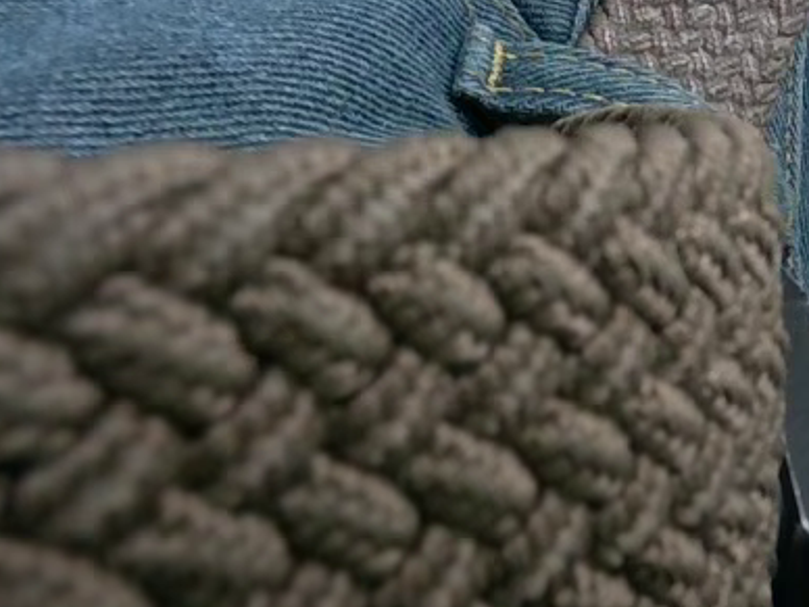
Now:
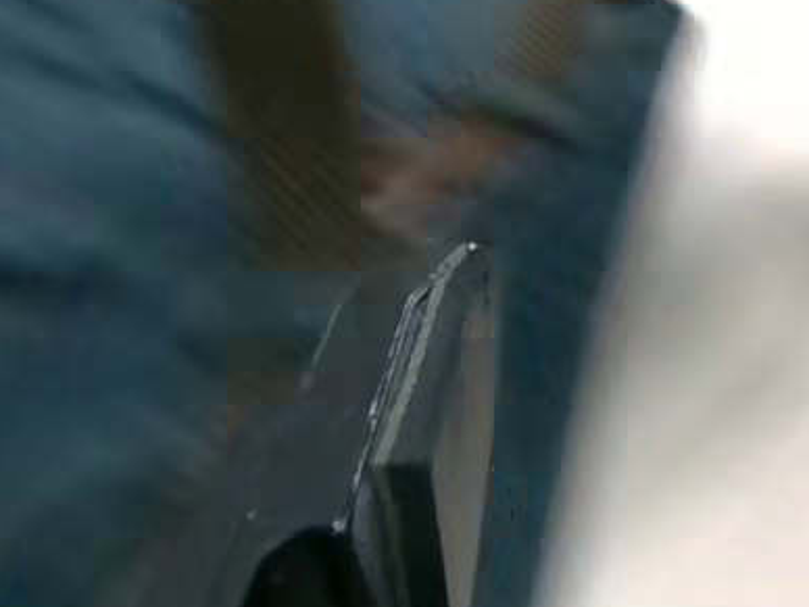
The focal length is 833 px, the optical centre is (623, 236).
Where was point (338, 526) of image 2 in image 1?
on the gripper
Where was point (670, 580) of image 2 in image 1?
out of view
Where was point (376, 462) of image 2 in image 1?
on the gripper
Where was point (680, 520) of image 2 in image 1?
out of view
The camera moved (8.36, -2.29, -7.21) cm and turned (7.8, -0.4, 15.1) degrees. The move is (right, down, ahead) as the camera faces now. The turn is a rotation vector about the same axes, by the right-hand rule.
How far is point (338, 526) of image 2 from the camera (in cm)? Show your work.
Same point in image 1: it moves with the camera, so can't triangulate
Depth ≈ 5.4 cm
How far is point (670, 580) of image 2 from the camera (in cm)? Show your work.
Same point in image 1: out of view, so can't triangulate
Depth ≈ 21.6 cm
